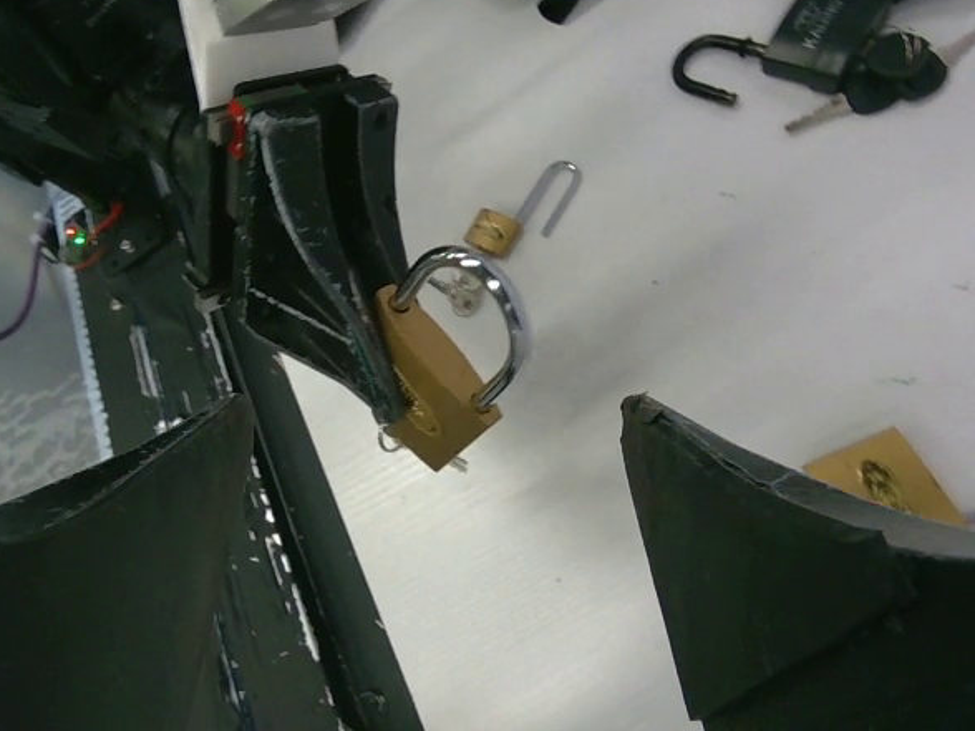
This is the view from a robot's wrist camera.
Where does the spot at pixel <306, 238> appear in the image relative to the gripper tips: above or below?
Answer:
above
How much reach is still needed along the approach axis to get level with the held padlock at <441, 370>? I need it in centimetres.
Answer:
5.9
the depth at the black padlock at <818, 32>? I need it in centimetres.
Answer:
36.8
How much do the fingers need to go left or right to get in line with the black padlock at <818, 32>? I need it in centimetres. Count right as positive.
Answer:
+21.8
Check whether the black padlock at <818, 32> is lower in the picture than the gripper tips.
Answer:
no
